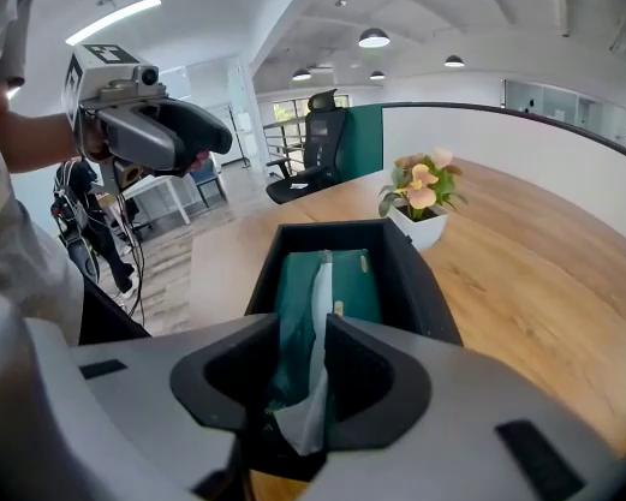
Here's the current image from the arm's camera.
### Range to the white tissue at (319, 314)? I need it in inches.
Looks like 4.9 inches.

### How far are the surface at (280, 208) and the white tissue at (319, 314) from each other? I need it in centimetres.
approx 36.1 centimetres

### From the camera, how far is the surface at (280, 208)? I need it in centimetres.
44.1 centimetres or so.

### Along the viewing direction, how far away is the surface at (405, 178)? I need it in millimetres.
Close to 209 millimetres.

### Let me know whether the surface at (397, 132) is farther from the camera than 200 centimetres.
no

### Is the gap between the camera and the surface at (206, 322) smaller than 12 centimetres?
no

